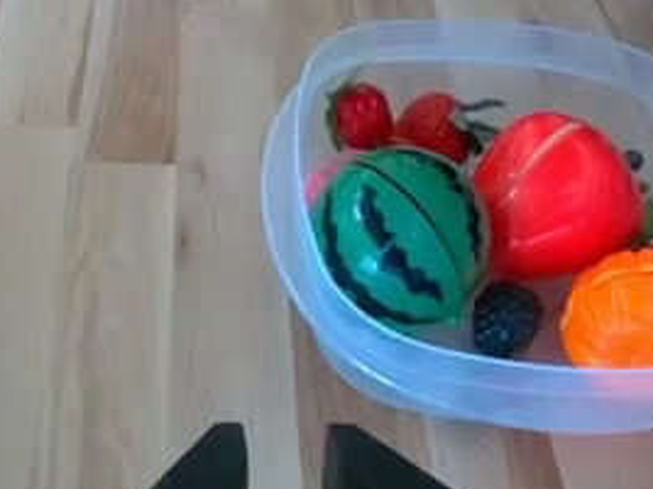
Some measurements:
**To grasp the striped green melon, what opening width is needed in inches?**
2 inches

**Estimate depth: the striped green melon. [inches]**
9 inches

